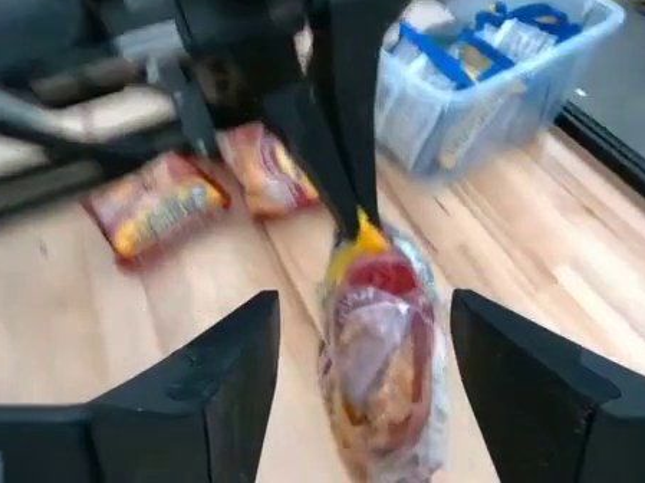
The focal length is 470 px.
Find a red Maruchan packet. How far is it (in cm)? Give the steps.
Location: (160, 203)
Edges: (105, 235), (209, 176)
Size in the image = √((209 - 105)² + (235 - 176)²) = 120 px
Real size ≈ 12.1 cm
Depth = focal length · real size / size in the image = 470 · 12.1 / 120 = 47.4 cm
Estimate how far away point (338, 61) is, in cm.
14.8
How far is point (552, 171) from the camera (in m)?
0.541
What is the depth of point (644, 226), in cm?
48.9
